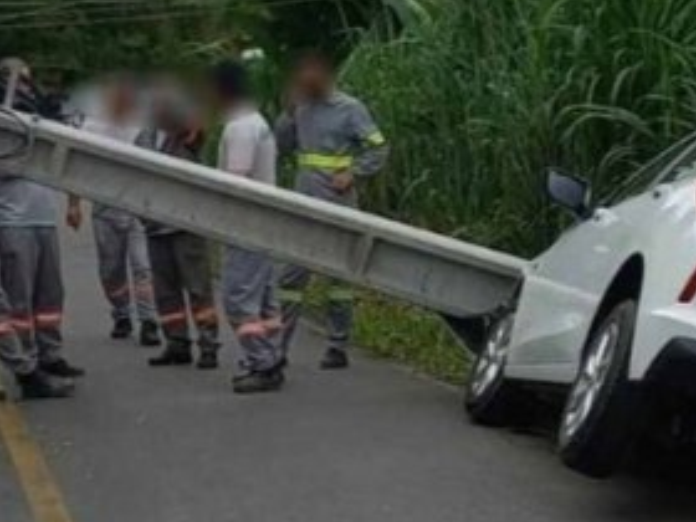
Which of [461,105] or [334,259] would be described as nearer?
[334,259]

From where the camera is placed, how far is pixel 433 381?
11310 millimetres

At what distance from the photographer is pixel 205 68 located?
12.2m

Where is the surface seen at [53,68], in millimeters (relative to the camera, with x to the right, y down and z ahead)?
(-2087, -1365, 13219)

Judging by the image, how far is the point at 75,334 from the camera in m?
13.8

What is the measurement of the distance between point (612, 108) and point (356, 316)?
3820 mm

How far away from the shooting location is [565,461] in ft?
23.2

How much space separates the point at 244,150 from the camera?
10.9 m

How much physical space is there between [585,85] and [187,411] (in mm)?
3354

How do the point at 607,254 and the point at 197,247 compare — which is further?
the point at 197,247

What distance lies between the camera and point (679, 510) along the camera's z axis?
7.35 meters

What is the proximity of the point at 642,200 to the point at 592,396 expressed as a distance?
3.13 ft

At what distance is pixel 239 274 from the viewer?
1063 cm

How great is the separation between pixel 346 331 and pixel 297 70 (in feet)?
5.67

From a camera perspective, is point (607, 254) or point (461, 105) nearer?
point (607, 254)

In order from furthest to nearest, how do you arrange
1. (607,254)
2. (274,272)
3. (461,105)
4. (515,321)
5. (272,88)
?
(272,88) → (461,105) → (274,272) → (515,321) → (607,254)

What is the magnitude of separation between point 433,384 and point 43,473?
3485mm

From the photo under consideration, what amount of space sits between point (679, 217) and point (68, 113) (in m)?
5.58

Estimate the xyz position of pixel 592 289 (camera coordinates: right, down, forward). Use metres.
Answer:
(1.02, 0.12, 7.77)

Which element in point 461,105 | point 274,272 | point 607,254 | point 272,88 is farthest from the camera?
point 272,88

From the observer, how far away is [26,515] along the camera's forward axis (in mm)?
7365

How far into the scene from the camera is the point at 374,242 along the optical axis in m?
10.4

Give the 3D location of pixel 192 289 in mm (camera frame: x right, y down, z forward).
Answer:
(-965, 177, 11644)
